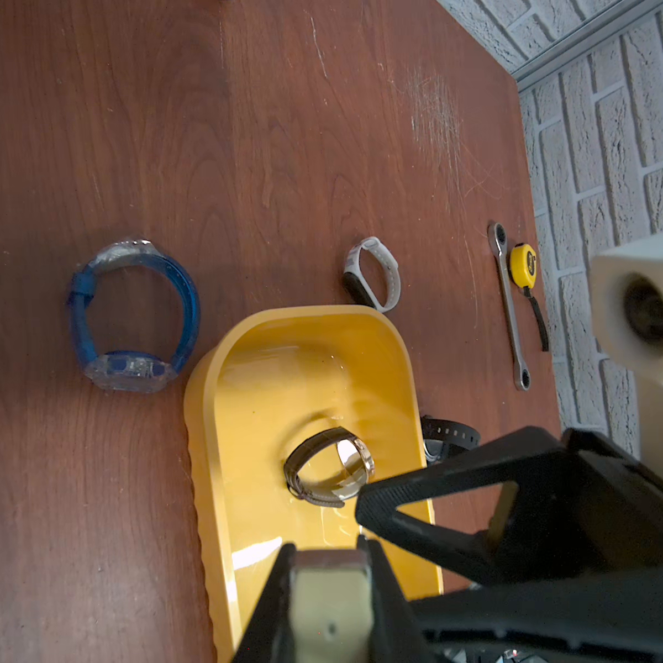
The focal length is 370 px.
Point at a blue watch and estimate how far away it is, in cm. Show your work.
Location: (125, 369)
Endpoints: (133, 240), (133, 391)
Apparent size = 391 - 240 = 151 px
Physical size: about 7.8 cm
Depth = focal length * physical size / apparent size = 370 * 7.8 / 151 = 19.1 cm
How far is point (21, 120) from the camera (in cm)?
19.6
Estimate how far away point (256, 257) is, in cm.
27.9
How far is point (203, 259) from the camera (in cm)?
25.2
